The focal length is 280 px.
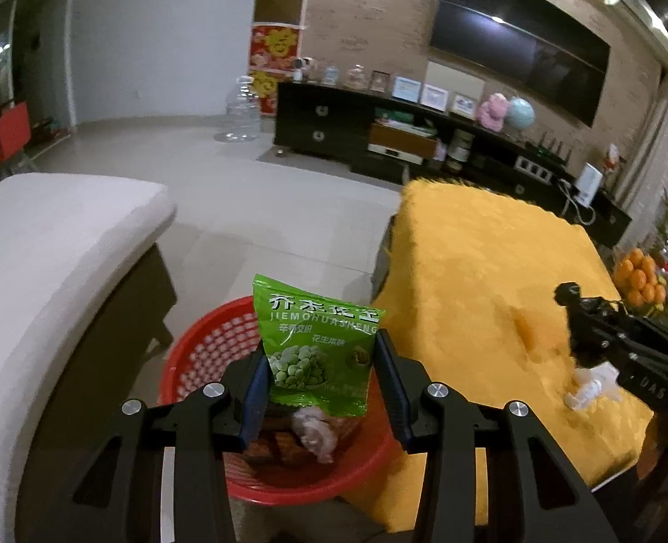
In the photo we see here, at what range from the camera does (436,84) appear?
4.427 ft

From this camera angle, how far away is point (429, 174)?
144.4 cm

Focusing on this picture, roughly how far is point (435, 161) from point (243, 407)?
1.667 metres

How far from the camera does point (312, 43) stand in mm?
1322

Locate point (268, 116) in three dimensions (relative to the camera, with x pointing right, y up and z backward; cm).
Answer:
(-44.5, 107.1, -169.6)

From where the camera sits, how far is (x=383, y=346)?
0.346 ft

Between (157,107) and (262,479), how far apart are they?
2.635 meters

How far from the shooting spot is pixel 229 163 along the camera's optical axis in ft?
4.481

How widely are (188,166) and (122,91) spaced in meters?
1.622

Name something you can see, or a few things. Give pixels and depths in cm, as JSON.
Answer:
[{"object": "red basket", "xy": [214, 354], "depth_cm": 26.7}, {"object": "yellow-covered worktop", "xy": [482, 276], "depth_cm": 37.8}, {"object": "green snack packet", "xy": [316, 347], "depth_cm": 10.5}]

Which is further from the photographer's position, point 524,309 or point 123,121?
point 123,121

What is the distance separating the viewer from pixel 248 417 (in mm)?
72

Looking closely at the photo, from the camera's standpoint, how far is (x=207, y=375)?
257 mm

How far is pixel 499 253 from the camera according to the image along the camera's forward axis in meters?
0.434

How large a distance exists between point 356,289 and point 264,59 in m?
1.621

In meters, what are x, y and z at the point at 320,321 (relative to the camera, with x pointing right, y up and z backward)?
(-0.005, -0.019, -0.106)

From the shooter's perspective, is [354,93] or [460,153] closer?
[354,93]
